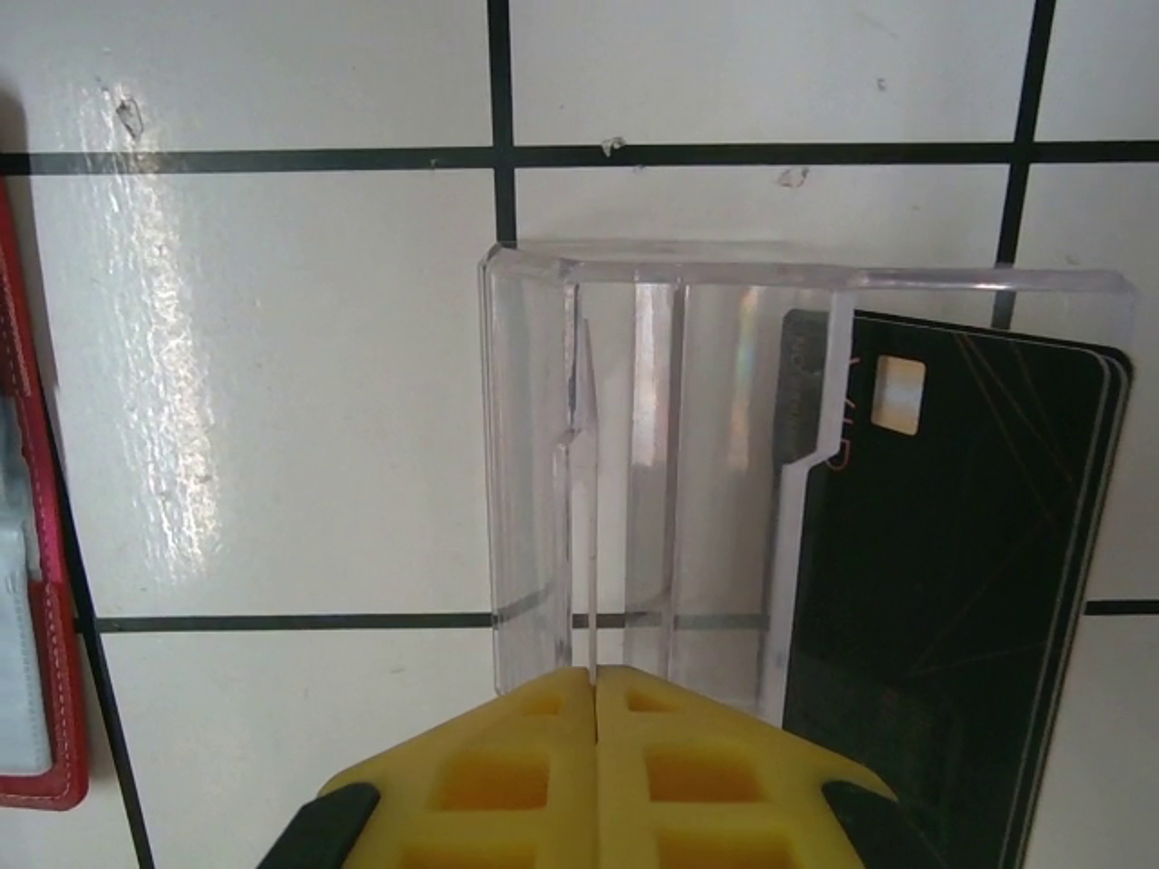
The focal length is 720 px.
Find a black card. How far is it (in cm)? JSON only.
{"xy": [960, 600], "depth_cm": 10.0}
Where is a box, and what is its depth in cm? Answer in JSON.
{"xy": [670, 455], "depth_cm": 15.0}
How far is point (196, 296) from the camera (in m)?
0.143
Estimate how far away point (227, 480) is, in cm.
15.4
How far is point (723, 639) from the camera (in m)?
0.163
